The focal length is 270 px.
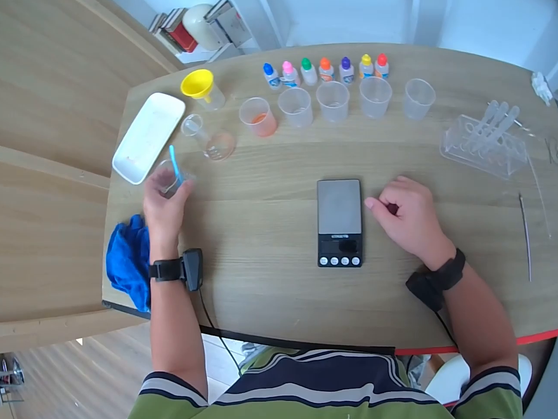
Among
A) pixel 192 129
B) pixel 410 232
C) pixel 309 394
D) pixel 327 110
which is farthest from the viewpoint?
pixel 327 110

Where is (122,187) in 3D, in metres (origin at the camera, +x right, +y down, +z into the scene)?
(-0.357, -0.056, 0.539)

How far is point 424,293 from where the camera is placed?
35.0 cm

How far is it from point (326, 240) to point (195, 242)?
244 millimetres

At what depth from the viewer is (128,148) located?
55.5 cm

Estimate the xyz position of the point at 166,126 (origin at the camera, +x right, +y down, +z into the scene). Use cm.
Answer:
(-23.9, -18.4, 52.1)

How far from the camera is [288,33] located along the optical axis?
1.235 metres

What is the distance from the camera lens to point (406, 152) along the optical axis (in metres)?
0.412

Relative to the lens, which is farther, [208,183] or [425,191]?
[208,183]

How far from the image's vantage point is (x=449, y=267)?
1.046ft

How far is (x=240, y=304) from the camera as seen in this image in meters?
0.437

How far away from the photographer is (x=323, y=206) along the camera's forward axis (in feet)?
1.377

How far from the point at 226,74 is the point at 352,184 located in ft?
1.165

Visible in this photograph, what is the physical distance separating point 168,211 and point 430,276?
1.401 ft

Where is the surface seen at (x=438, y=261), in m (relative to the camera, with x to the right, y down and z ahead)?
(0.232, 0.068, 0.328)

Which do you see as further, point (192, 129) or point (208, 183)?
point (208, 183)

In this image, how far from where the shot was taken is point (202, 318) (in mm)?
435

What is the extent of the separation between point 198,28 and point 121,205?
3.883 ft

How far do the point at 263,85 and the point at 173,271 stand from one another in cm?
39.9

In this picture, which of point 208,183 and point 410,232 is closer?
point 410,232

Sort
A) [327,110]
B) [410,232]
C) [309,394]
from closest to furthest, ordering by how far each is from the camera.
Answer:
[309,394] → [410,232] → [327,110]

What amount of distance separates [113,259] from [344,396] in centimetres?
49.2

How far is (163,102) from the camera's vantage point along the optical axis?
535 mm
